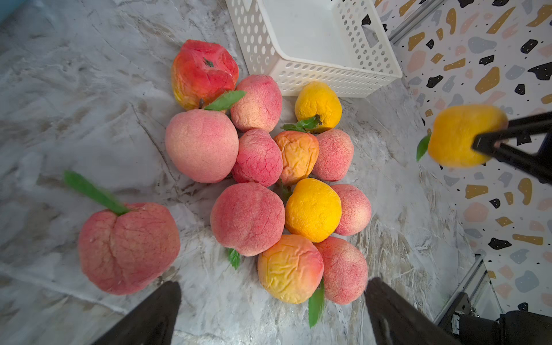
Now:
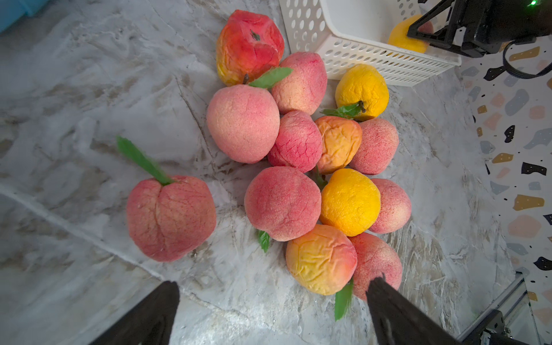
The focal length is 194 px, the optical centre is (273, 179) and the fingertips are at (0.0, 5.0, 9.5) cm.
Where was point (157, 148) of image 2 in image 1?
[114, 177]
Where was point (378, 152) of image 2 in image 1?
[336, 160]
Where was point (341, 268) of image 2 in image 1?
[308, 274]
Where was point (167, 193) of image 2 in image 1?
[122, 223]
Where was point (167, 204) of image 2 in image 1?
[123, 234]
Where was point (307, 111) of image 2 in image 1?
[266, 128]
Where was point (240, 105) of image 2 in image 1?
[195, 128]
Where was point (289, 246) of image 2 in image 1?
[260, 260]
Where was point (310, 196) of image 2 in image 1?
[272, 209]
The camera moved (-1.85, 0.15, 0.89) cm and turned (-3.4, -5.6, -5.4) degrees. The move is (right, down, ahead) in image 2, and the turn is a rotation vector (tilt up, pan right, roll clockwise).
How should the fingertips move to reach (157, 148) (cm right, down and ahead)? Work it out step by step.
Match in image 1: (114, 177)
Lens distortion: small
With the camera's turn undone = (114, 177) rotated by (3.4, 5.6, 5.4) degrees = (144, 153)
Disparity in x = 144 - 157 = -13 px
Pixels from centre = 144 - 273 = -129 px
Depth = (focal length × move right - pixels from centre × move ahead) / disparity = (194 × (-1.85) - (-129) × 0.89) / (-13) = (-358.9 - (-114.81)) / (-13) = -244.09 / (-13) = 18.8 cm
Right of the camera ≈ -11.2 cm
Down from the camera ≈ -2.8 cm
Offset = (right, down, depth) - fingertips = (-11.2, -2.8, 18.8) - (0.0, 5.0, 9.5) = (-11.2, -7.8, 9.3) cm
Between the fingers? no
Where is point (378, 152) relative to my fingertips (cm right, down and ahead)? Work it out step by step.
Match in image 1: (336, 160)
Lens distortion: small
With the camera's turn undone = (336, 160) rotated by (3.4, 5.6, 5.4) degrees = (360, 155)
Disparity in x = 360 - 378 = -18 px
Pixels from centre = 360 - 273 = 87 px
Depth = (focal length × move right - pixels from centre × move ahead) / disparity = (194 × (-1.85) - 87 × 0.89) / (-18) = (-358.9 - 77.43) / (-18) = -436.33 / (-18) = 24.2 cm
Right of the camera ≈ 13.1 cm
Down from the camera ≈ -3.1 cm
Offset = (right, down, depth) - fingertips = (13.1, -3.1, 24.2) - (0.0, 5.0, 9.5) = (13.1, -8.1, 14.7) cm
Between the fingers? no
